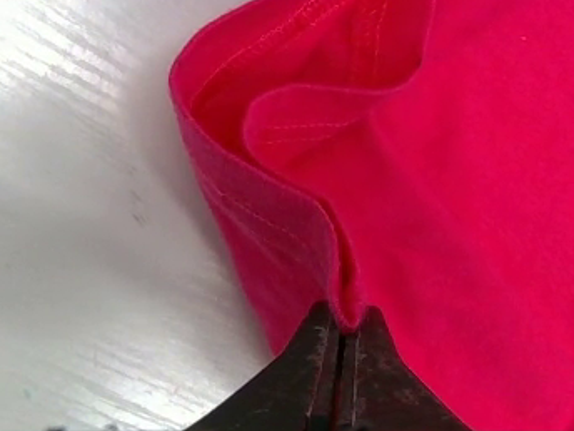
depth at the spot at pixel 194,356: 0.200 meters.
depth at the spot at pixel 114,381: 0.192 meters.
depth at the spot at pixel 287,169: 0.199 meters.
